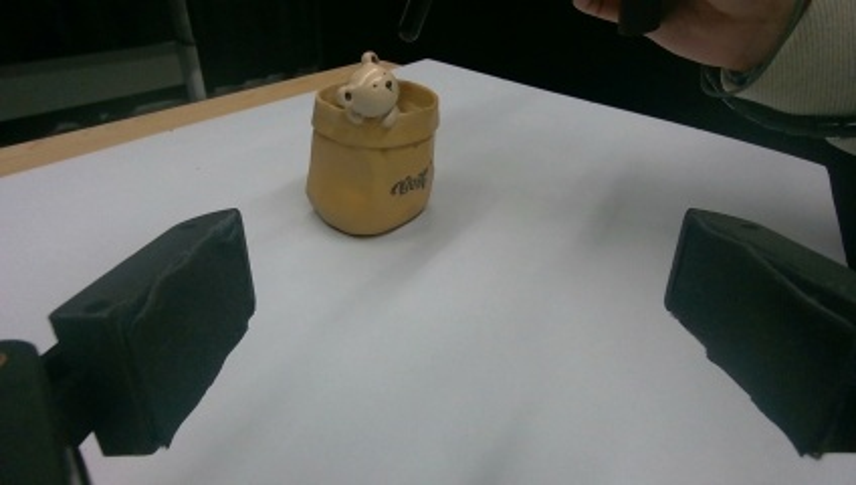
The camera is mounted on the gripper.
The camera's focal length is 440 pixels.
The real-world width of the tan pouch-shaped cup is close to 7.3 cm.
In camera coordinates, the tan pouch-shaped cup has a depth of 25.4 cm.
